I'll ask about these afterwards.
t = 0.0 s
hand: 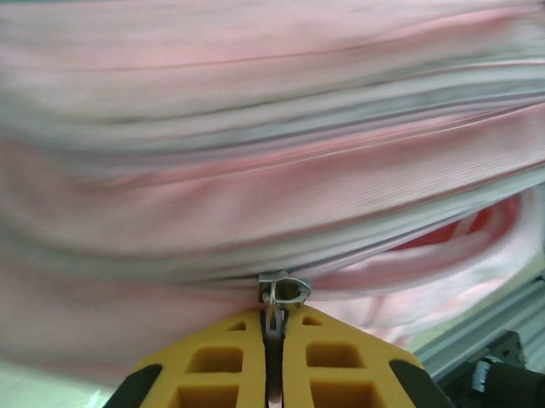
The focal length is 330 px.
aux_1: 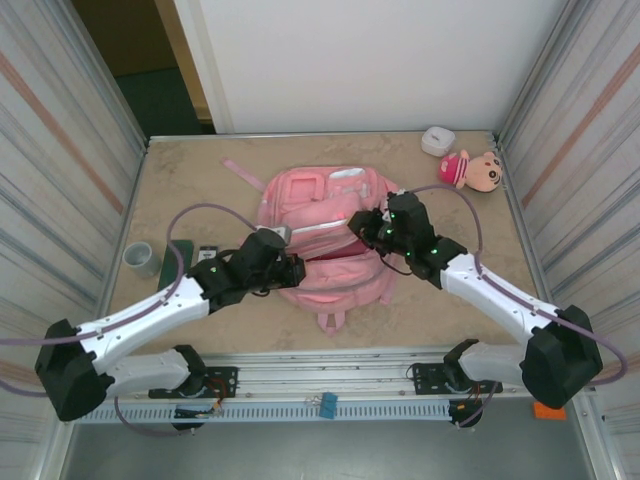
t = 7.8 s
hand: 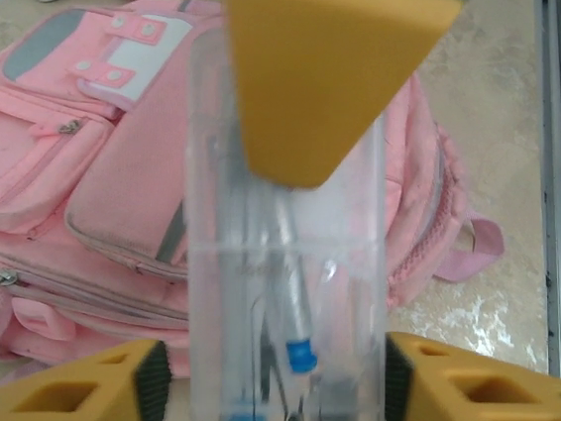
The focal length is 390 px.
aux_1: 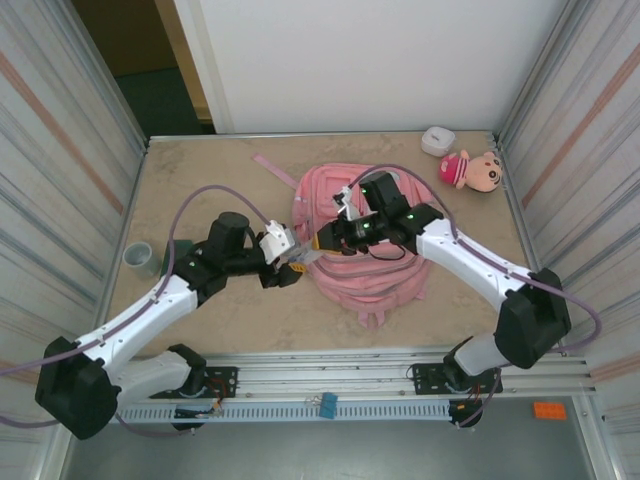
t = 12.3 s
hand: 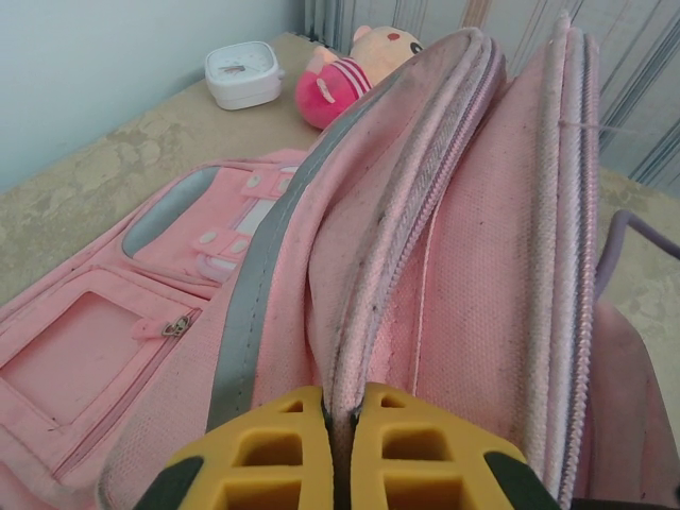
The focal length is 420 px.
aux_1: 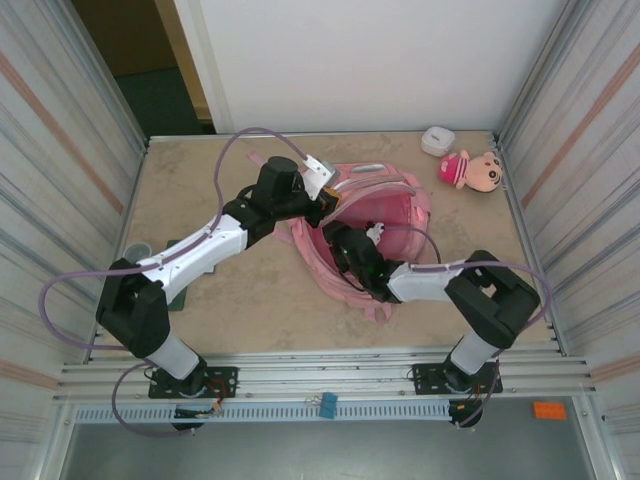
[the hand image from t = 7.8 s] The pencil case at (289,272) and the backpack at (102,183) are 18 centimetres apart.
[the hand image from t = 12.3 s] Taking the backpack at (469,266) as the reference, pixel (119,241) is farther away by 28 centimetres.
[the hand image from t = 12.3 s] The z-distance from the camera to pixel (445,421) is 7 centimetres.
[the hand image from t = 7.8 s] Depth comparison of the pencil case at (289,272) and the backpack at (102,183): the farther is the backpack.
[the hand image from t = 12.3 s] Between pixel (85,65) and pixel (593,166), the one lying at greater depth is pixel (85,65).
